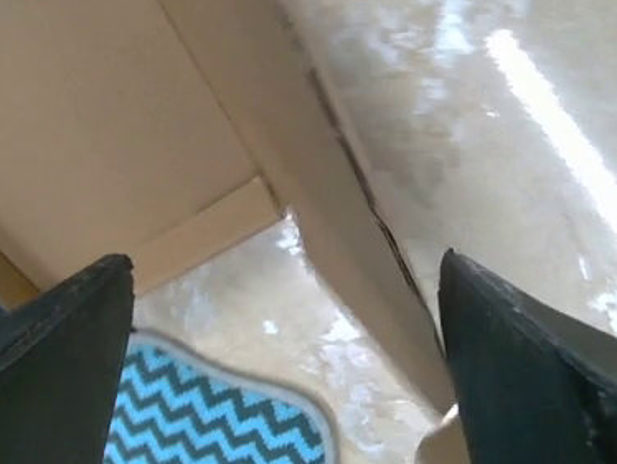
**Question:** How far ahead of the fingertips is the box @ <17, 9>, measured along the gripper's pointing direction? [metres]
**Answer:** 0.137 m

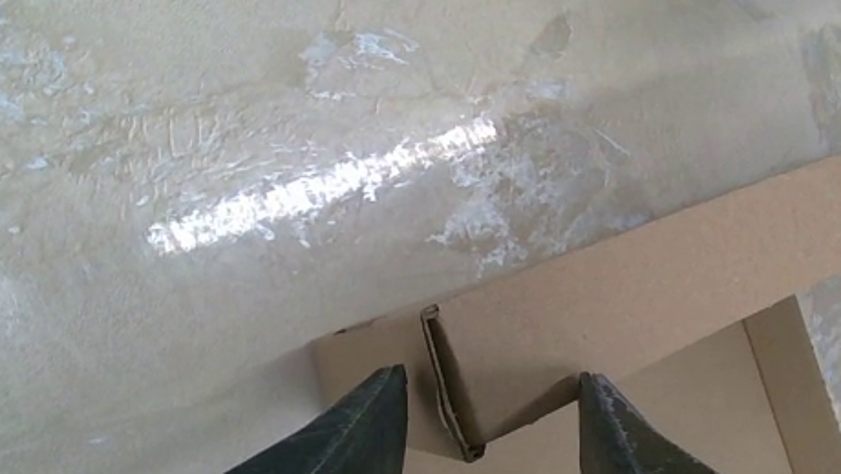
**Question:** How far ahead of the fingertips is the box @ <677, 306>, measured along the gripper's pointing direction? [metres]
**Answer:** 0.021 m

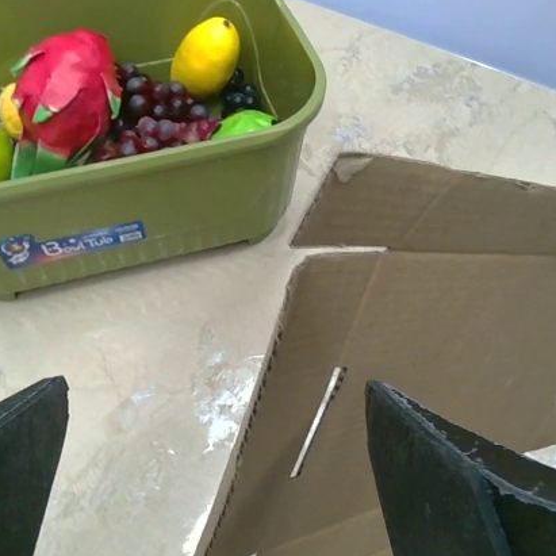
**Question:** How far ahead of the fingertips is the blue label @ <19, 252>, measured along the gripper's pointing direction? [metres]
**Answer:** 0.240 m

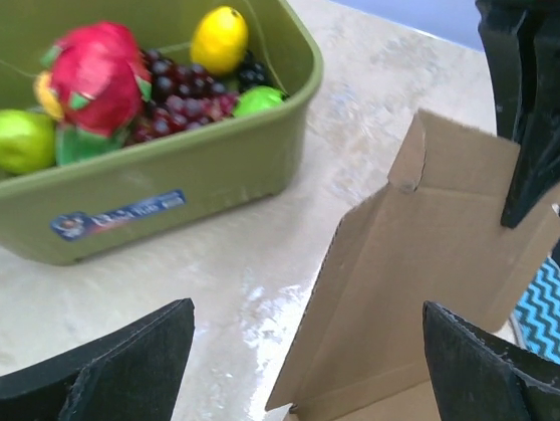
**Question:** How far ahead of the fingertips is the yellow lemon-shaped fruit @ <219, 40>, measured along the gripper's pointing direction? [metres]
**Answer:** 0.415 m

